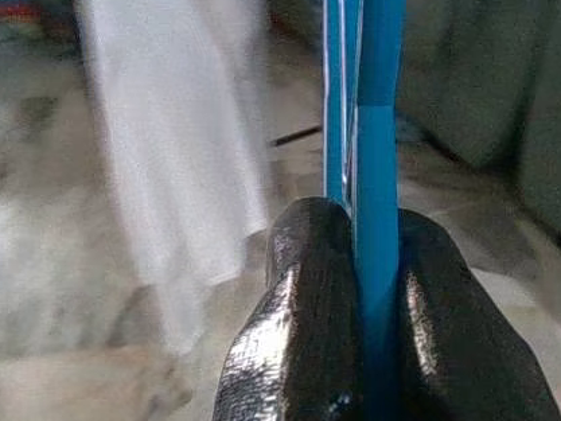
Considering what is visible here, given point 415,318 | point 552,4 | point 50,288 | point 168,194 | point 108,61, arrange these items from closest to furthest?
point 415,318 < point 108,61 < point 168,194 < point 552,4 < point 50,288

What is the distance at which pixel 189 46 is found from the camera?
602 millimetres

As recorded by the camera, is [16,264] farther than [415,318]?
Yes

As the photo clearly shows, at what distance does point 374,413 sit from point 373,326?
0.034 ft

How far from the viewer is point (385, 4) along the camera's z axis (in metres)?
0.068

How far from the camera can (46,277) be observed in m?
1.092

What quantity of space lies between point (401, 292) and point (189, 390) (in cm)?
89.0

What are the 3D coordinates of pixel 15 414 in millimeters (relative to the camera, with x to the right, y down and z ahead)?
(-415, 322, 897)

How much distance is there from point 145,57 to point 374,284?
54.7cm

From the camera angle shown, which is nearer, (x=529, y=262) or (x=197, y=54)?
(x=197, y=54)

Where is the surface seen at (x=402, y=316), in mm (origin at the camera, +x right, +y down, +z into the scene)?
(15, 13, 67)

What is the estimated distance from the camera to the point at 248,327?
0.067 meters

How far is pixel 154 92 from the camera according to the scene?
0.597 metres

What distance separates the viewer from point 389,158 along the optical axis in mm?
73

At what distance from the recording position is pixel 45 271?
110.4 cm

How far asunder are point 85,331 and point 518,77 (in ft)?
2.942

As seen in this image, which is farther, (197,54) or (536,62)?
(536,62)

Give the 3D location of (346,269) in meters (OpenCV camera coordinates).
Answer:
(0.009, 0.008, 0.070)

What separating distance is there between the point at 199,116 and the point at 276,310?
0.617 meters

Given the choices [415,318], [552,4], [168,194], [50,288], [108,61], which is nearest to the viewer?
[415,318]

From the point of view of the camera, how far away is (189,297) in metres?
0.818

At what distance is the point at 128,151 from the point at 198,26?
0.514 feet

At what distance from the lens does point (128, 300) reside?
1038 millimetres
